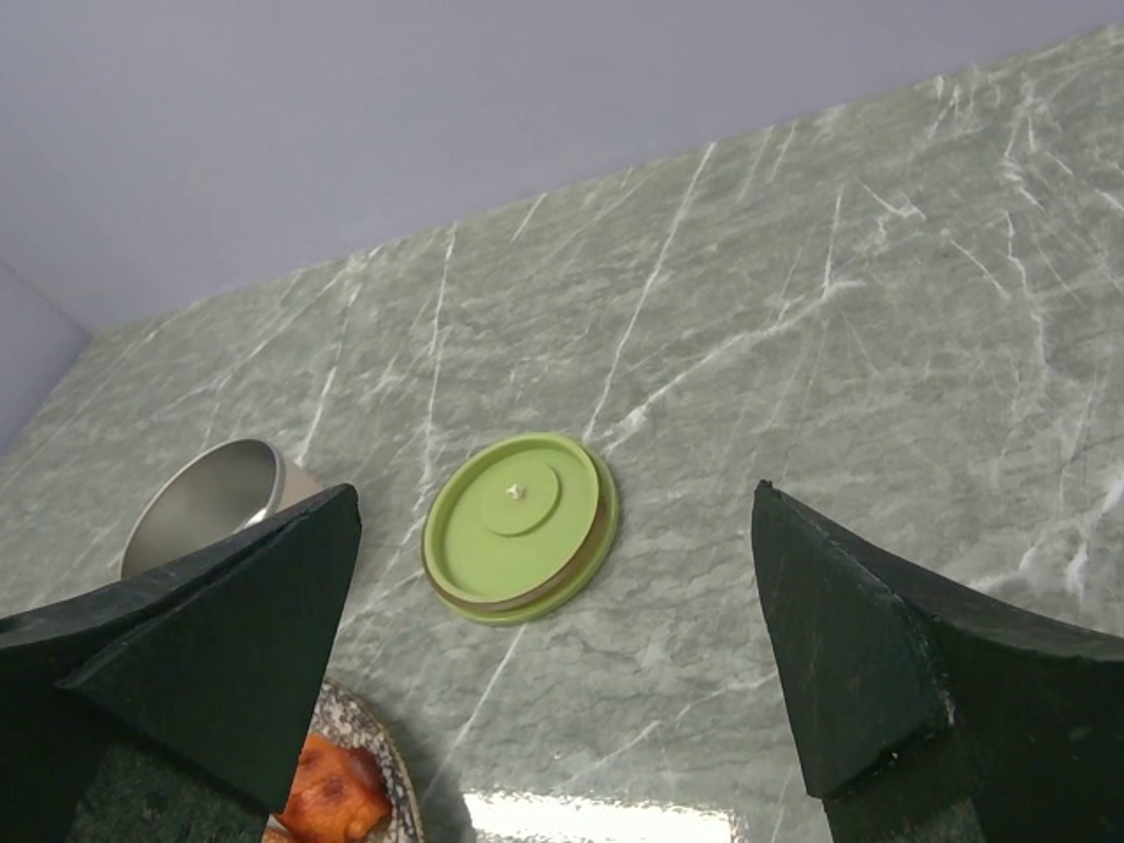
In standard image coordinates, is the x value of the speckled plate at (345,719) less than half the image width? yes
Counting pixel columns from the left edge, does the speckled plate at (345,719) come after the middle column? no
